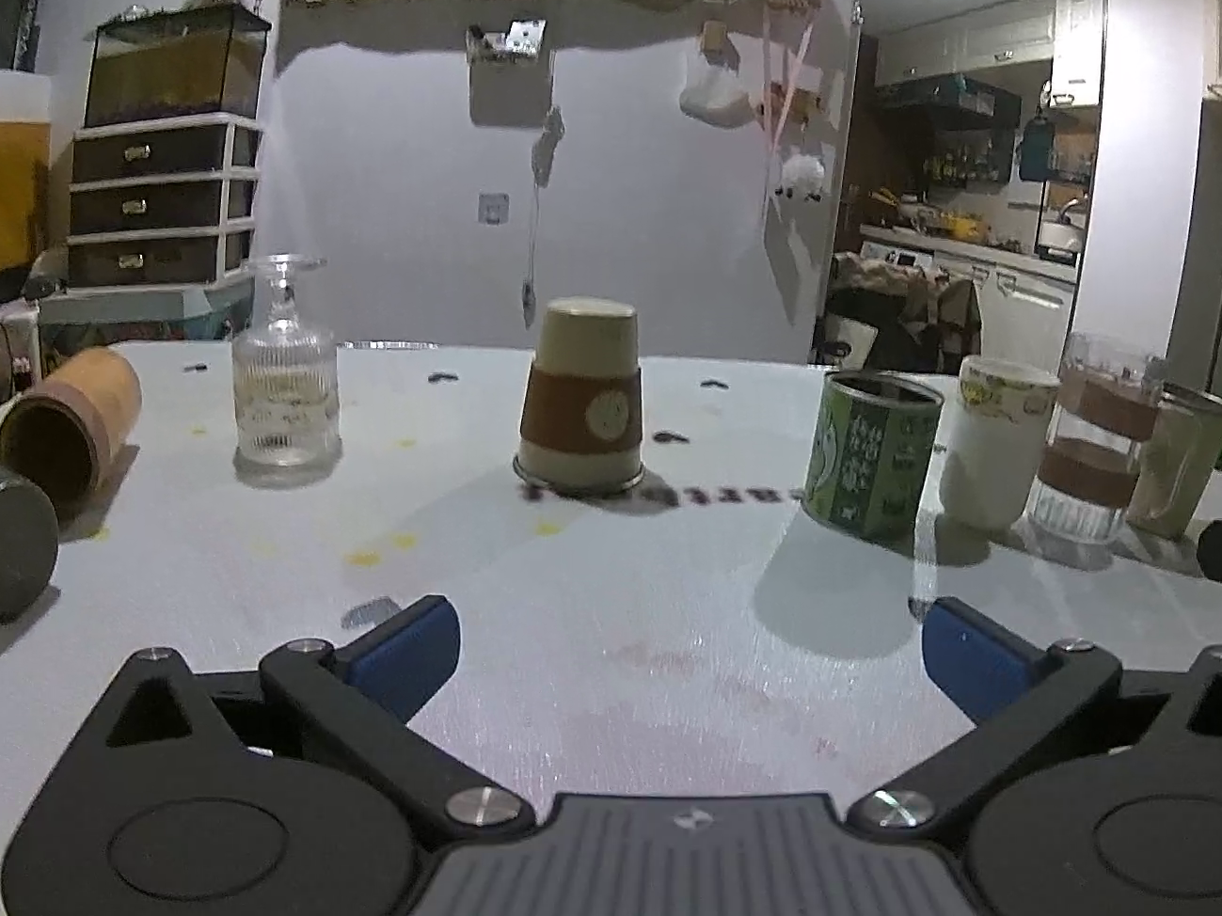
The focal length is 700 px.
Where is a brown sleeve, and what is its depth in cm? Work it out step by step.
Pixel: (582, 396)
Endpoints: (524, 407), (640, 414)
Size in pixels = √((640 - 524)² + (414 - 407)²) = 116 px
Physical size ≈ 6.8 cm
Distance from the camera = focal length × physical size / size in pixels = 700 × 6.8 / 116 = 41.0 cm
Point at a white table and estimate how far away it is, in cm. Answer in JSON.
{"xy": [654, 644], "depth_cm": 27.5}
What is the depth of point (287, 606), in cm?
25.5
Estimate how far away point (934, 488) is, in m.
0.468
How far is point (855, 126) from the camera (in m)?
3.296
